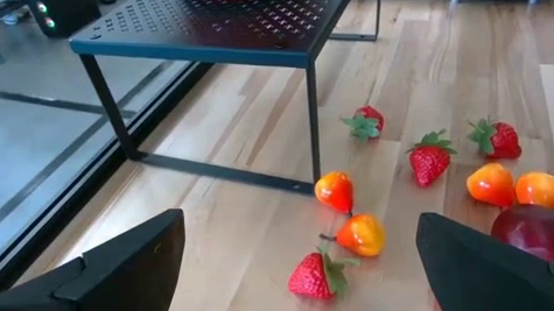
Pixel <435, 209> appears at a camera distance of 12.2 inches.
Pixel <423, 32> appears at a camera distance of 21.5 inches.
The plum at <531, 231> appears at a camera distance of 9.5 inches.
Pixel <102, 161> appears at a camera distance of 15.3 inches.
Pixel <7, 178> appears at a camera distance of 68.8 inches.
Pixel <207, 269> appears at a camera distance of 11.5 inches.
